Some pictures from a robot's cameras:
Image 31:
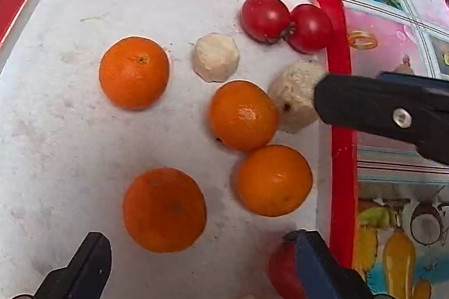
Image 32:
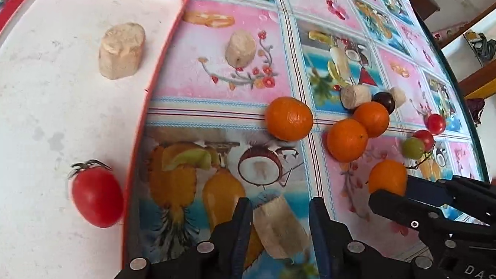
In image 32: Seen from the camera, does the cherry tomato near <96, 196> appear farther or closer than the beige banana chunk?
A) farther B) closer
B
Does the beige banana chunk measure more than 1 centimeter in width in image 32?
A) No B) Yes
B
